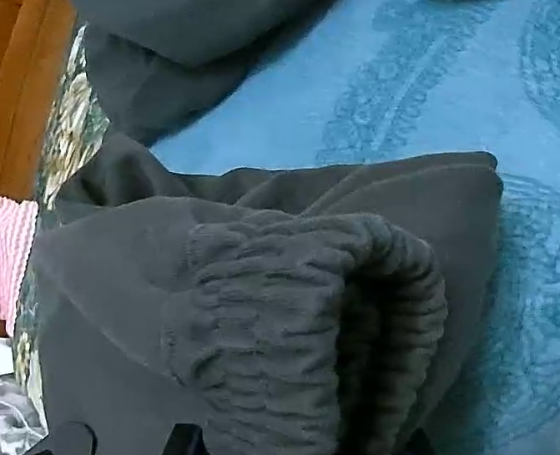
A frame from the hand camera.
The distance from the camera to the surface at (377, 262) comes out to 9.9 centimeters.
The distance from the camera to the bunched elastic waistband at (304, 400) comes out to 8.6 centimeters.
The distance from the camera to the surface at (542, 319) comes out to 14.6 centimeters.
